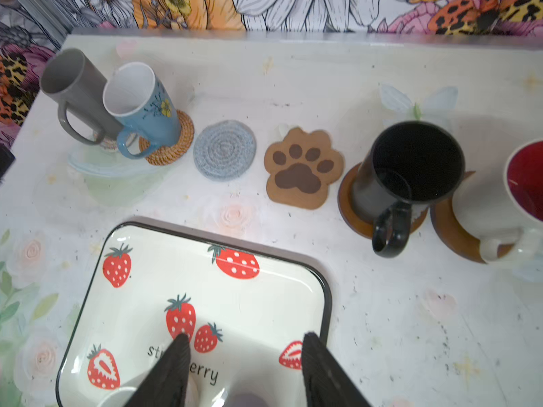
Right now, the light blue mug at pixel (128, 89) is 39 cm from the gripper tips.
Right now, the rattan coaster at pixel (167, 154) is 37 cm from the gripper tips.
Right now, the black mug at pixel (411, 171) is 30 cm from the gripper tips.
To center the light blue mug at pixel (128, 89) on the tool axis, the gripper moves 17 cm left and 9 cm up.
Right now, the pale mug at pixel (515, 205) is 28 cm from the gripper tips.
